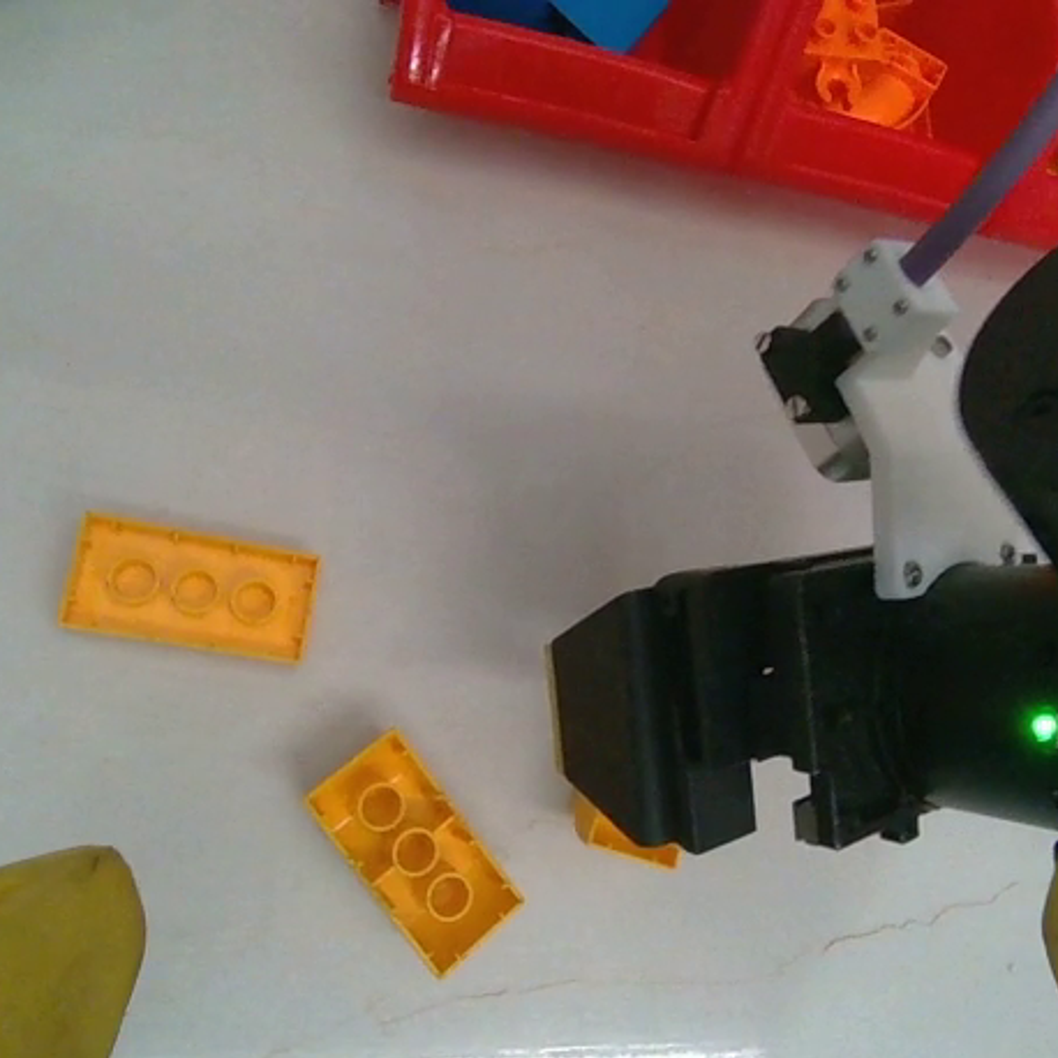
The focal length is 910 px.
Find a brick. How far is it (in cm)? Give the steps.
Location: (414, 851)
Edge pixels: (346, 762), (481, 938)
Span in pixels = √((481 − 346)² + (938 − 762)²) = 222 px
Real span ≈ 6.2 cm
Distance from the camera = focal length × real span / span in pixels = 910 × 6.2 / 222 = 25.4 cm
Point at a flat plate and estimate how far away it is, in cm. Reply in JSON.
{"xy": [190, 590], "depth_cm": 25.2}
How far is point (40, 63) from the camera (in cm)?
26.6
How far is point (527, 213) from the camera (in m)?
0.320
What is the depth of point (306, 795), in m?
0.242
